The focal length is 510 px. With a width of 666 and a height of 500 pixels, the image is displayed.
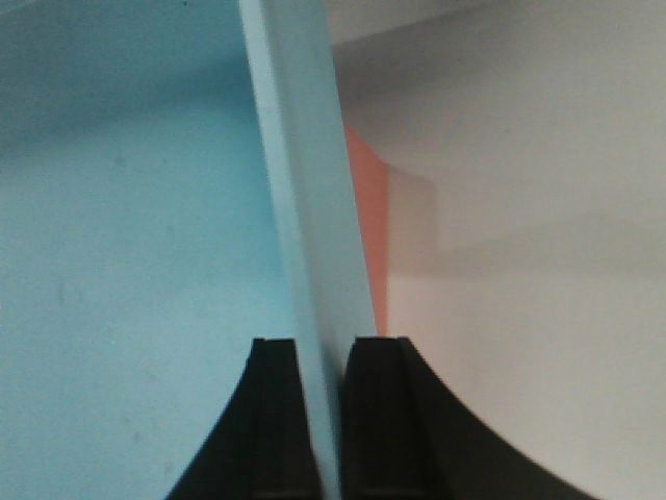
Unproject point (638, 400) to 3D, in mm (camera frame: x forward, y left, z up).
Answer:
(309, -183, -100)

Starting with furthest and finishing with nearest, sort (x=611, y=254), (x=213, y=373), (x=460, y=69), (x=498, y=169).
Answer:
1. (x=460, y=69)
2. (x=498, y=169)
3. (x=611, y=254)
4. (x=213, y=373)

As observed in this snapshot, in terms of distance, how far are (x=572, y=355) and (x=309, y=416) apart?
29.2 centimetres

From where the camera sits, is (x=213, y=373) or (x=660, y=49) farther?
(x=660, y=49)

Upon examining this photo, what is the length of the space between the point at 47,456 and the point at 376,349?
18.5 centimetres

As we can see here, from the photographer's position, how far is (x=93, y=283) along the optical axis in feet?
0.715

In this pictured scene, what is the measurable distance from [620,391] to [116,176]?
307 mm

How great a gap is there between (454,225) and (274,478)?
1.083 feet

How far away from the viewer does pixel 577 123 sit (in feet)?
1.156

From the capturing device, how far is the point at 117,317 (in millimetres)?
213

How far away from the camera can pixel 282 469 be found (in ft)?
0.231

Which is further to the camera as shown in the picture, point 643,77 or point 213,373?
point 643,77

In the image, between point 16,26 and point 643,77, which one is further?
point 643,77

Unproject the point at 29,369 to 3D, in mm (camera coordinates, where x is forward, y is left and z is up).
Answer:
(224, 131, -59)

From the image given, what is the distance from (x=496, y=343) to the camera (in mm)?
352

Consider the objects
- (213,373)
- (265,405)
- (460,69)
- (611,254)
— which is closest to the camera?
(265,405)

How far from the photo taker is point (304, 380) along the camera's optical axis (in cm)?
9.3

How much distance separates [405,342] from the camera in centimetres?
10.5

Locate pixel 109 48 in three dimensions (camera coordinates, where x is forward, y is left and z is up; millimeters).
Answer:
(209, 90, 75)

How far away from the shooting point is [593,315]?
327mm

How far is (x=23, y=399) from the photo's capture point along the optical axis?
22.3cm

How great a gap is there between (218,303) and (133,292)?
0.123 ft

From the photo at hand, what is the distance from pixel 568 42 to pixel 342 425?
36.6 cm
